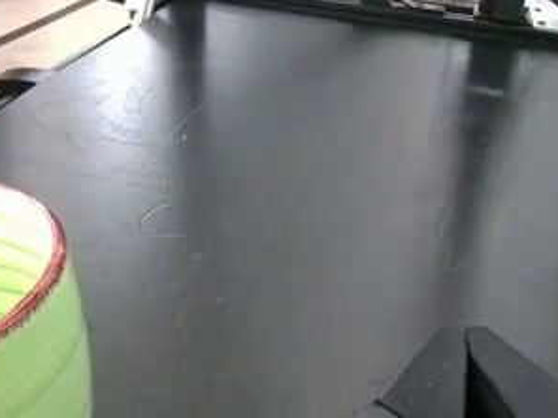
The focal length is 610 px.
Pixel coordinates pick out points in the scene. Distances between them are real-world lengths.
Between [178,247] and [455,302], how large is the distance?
15.4 centimetres

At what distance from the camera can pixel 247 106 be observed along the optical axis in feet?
1.65

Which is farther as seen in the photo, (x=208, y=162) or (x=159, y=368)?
(x=208, y=162)

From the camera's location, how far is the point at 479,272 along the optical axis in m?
0.33

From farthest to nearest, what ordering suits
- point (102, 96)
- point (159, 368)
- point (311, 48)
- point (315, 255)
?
point (311, 48) > point (102, 96) > point (315, 255) > point (159, 368)

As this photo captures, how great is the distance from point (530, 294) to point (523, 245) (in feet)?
0.14

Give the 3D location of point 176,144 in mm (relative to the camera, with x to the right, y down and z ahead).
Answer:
(-68, -45, 449)

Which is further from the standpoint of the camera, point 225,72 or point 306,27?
point 306,27

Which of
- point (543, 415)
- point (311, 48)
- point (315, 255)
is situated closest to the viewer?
point (543, 415)

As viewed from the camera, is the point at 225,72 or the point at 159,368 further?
the point at 225,72

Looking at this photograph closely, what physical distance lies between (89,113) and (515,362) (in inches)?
17.59

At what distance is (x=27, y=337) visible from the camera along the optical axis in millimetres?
158

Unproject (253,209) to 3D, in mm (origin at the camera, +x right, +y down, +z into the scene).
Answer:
(-13, 1, 381)

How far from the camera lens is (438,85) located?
539 millimetres

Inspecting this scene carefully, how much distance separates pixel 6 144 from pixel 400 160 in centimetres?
26.3

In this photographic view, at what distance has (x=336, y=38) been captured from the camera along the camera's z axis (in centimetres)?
63.5

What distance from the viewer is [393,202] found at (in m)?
0.39

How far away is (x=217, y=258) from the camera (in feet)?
1.12

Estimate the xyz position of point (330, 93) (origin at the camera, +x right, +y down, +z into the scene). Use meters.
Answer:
(0.046, -0.098, 0.524)

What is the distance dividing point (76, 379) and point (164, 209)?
0.20 metres

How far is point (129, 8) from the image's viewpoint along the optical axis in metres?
0.66

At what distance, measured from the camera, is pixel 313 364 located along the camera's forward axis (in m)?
0.28

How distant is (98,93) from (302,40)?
0.21m
